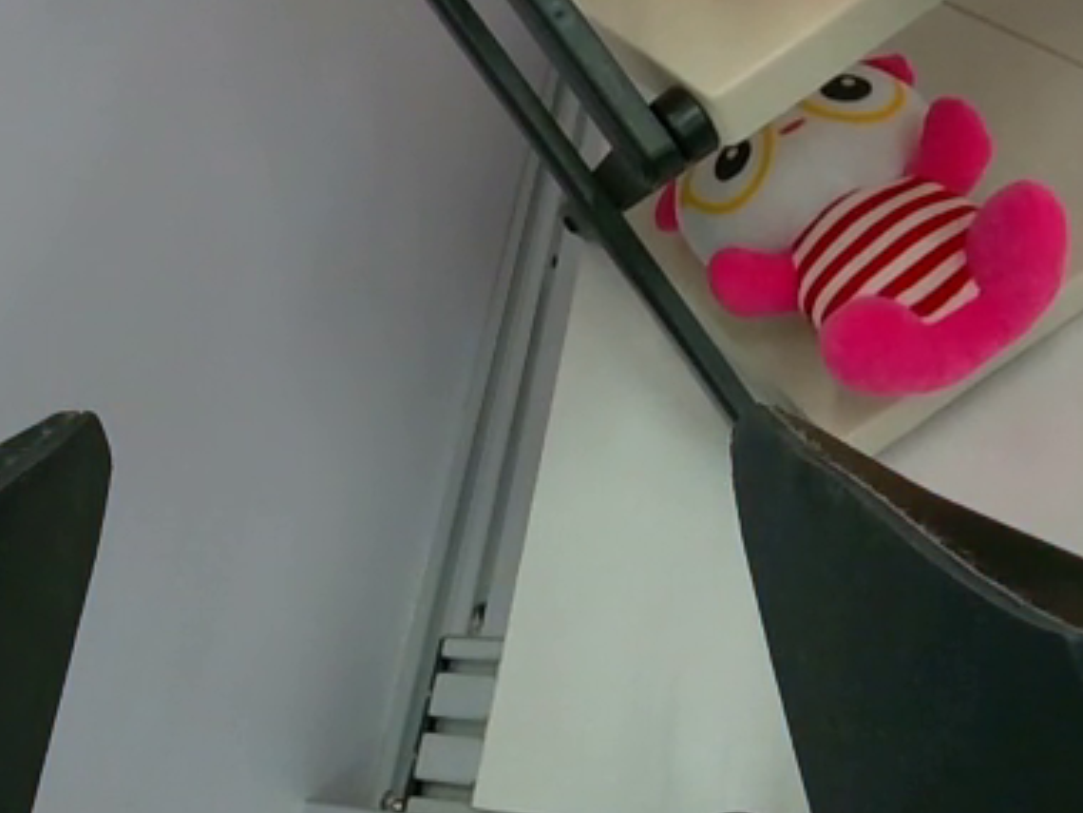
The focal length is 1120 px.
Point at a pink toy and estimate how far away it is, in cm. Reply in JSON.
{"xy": [839, 218], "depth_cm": 47.5}
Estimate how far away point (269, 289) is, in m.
0.539
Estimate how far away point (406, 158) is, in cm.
65.9
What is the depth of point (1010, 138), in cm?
54.9
